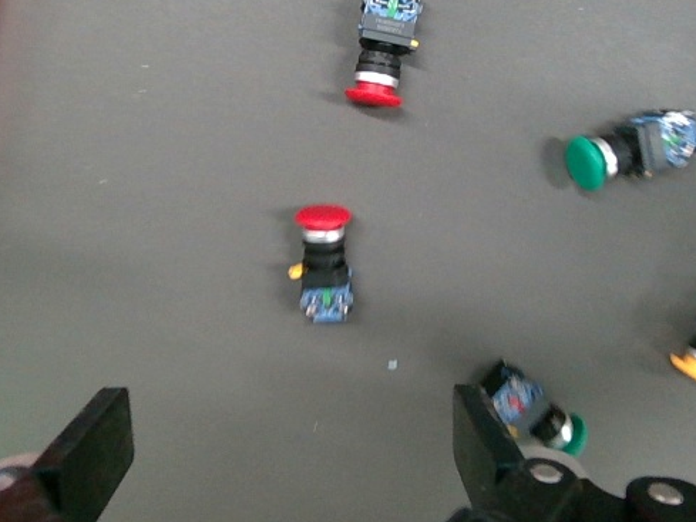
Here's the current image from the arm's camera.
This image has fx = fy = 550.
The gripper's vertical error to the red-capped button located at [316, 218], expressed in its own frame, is 4.1 cm up.
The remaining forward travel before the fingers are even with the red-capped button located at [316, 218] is 21.2 cm.
